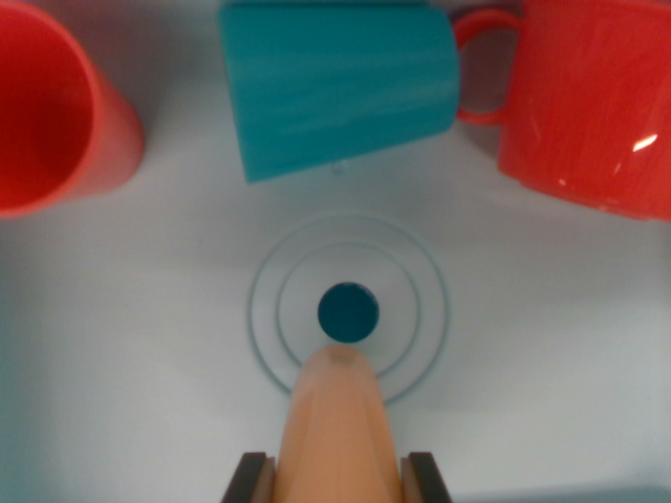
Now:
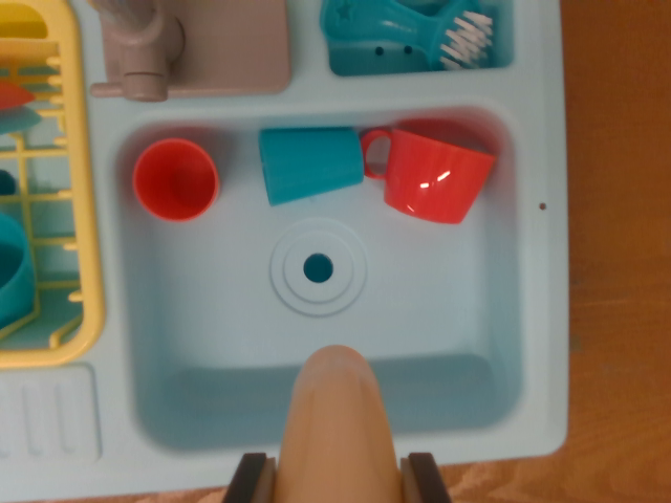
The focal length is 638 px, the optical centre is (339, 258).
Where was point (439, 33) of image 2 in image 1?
out of view
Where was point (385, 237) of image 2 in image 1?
[486, 250]
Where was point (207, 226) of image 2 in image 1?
[113, 226]
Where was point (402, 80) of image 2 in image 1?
out of view
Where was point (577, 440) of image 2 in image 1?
out of view
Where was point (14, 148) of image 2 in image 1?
out of view
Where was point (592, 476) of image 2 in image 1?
out of view
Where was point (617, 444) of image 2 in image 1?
out of view
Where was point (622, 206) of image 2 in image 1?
out of view
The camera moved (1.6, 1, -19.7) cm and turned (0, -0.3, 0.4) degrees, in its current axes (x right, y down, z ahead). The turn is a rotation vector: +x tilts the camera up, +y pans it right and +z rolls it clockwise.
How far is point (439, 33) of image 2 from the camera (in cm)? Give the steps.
Same point in image 1: out of view, so can't triangulate
Depth ≈ 32.2 cm
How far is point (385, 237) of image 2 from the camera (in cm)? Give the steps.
Same point in image 1: (486, 250)
Lens distortion: small
Corrected for the turn = (486, 250) rotated by (0, 0.3, -0.4) degrees = (489, 249)
Parallax in x = 489 − 385 = 104 px
Pixels from centre = 489 − 339 = 150 px
Depth = (focal length × move right − pixels from centre × move ahead) ÷ parallax = (638 × 1.6 − 150 × (-19.7)) ÷ 104 = (1020.8 − (-2955)) ÷ 104 = 3975.8 ÷ 104 = 38.2 cm
